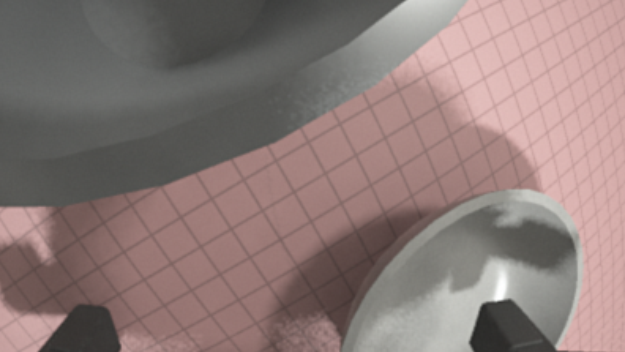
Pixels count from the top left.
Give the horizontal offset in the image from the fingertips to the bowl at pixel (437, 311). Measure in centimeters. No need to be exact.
right: 5
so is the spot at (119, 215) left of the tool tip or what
yes
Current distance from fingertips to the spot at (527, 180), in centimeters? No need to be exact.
9
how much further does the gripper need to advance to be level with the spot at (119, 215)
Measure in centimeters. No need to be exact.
1
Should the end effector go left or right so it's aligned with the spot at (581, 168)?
right
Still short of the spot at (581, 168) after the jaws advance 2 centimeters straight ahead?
yes
